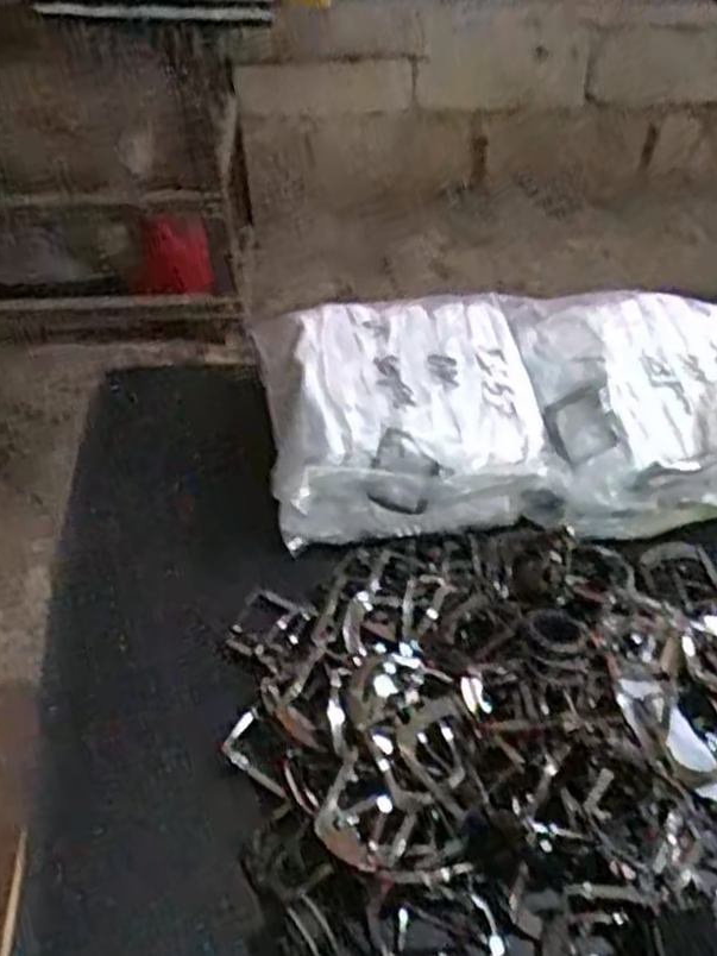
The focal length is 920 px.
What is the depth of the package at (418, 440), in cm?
61.3
